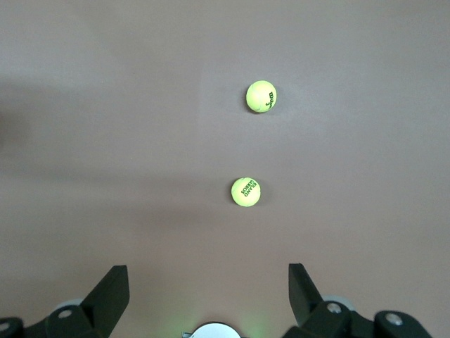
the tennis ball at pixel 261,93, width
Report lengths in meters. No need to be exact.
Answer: 0.07 m
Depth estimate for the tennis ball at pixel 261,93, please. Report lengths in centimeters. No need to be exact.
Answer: 59 cm
